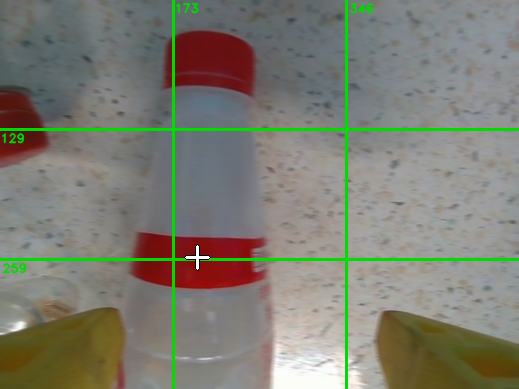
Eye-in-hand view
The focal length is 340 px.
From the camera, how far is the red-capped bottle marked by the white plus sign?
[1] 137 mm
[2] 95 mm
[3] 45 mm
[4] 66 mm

[2]

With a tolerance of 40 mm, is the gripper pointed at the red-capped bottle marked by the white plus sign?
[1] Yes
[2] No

[1]

